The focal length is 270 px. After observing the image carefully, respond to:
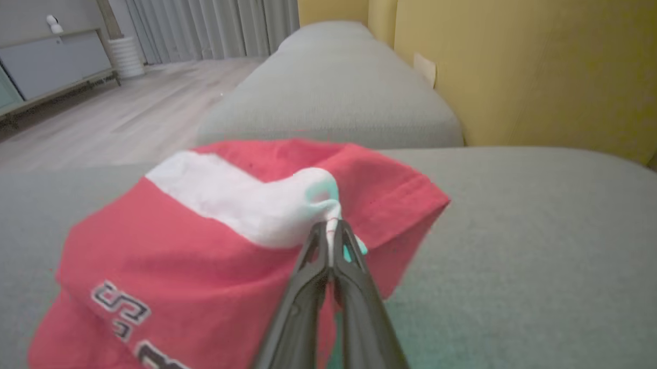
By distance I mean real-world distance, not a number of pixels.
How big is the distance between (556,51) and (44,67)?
2.83 meters

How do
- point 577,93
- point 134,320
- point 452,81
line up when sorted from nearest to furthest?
1. point 134,320
2. point 577,93
3. point 452,81

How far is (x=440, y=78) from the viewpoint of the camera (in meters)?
0.72

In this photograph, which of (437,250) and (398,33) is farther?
(398,33)

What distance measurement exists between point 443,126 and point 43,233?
584 mm

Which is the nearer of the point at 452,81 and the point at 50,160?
the point at 452,81

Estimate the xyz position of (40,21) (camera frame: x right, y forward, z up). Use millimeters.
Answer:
(-2406, 2150, 1373)

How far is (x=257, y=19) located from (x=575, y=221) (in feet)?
12.35

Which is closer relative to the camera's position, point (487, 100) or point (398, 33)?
point (487, 100)

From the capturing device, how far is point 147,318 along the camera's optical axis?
0.299ft

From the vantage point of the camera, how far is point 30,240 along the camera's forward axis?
0.709 ft

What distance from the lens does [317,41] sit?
125.1cm

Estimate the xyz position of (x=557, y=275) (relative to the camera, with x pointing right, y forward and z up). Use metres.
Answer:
(0.150, 0.164, -0.060)

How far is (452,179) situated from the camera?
0.878ft

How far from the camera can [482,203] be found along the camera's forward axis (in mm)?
230

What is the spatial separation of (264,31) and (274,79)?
3.10 meters

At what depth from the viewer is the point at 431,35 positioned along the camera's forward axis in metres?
0.79

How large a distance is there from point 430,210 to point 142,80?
11.068 feet

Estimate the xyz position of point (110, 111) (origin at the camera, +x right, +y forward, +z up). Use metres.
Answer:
(-1.545, 1.876, 0.519)

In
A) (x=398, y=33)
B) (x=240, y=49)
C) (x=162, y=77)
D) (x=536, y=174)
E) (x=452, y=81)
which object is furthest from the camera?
(x=240, y=49)

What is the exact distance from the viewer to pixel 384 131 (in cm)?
50.6

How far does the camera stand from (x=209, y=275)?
0.10 meters

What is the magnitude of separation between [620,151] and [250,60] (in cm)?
335.9
